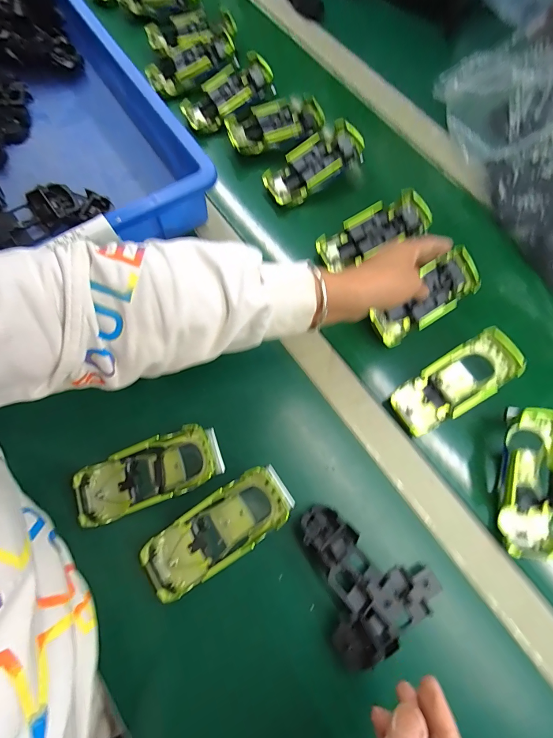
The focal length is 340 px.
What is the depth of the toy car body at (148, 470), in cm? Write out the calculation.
Edges: (76, 503), (218, 446)
Actual span ≈ 14.1 cm
Span in the image = sqrt((218 - 76)^2 + (503 - 446)^2) = 153 px
Depth = focal length * actual span / span in the image = 340 * 14.1 / 153 = 31.3 cm
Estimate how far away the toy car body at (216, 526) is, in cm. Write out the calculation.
Edges: (148, 578), (284, 484)
Actual span ≈ 14.4 cm
Span in the image = sqrt((284 - 148)^2 + (578 - 484)^2) = 165 px
Depth = focal length * actual span / span in the image = 340 * 14.4 / 165 = 29.7 cm
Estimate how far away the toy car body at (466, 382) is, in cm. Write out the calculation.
Edges: (399, 422), (515, 345)
Actual span ≈ 14.8 cm
Span in the image = sqrt((515 - 399)^2 + (422 - 345)^2) = 139 px
Depth = focal length * actual span / span in the image = 340 * 14.8 / 139 = 36.2 cm
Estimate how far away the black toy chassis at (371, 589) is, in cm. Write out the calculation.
Edges: (297, 529), (431, 612)
Actual span ≈ 13.7 cm
Span in the image = sqrt((431 - 297)^2 + (612 - 529)^2) = 158 px
Depth = focal length * actual span / span in the image = 340 * 13.7 / 158 = 29.5 cm
